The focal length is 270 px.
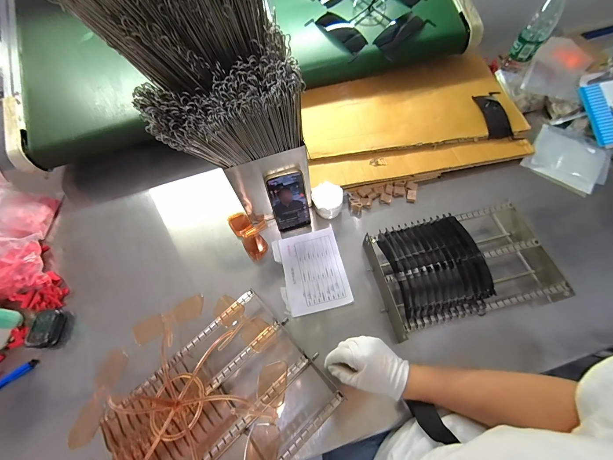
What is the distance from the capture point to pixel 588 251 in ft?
2.058

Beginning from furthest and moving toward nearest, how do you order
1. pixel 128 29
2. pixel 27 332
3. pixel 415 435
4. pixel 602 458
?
pixel 27 332
pixel 415 435
pixel 128 29
pixel 602 458

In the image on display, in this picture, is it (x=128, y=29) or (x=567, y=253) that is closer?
(x=128, y=29)

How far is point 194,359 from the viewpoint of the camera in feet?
1.586

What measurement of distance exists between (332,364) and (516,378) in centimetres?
25.6

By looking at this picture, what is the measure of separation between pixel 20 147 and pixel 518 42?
1286mm

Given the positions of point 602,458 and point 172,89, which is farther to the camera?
point 172,89

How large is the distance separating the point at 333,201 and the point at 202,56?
353 mm

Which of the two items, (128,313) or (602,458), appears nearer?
(602,458)

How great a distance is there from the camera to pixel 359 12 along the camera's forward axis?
0.746m

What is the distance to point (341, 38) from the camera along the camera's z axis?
2.502 ft

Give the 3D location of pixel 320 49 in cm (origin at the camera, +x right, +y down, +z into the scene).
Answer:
(3.7, -47.9, 71.3)

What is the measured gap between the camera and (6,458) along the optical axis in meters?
0.468

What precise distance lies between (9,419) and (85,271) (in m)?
0.282

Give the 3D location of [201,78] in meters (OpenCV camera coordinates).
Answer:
(-0.139, -0.201, 0.354)

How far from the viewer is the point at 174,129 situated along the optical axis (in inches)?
13.67

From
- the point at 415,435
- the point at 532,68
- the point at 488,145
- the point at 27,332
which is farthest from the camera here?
the point at 532,68

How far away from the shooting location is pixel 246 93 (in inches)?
13.90

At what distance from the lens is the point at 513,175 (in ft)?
2.192

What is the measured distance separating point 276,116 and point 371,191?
0.327 metres

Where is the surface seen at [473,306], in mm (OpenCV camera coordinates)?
(287, 132, 460)

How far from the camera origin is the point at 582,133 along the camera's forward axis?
0.675 metres

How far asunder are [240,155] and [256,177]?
5.55 inches
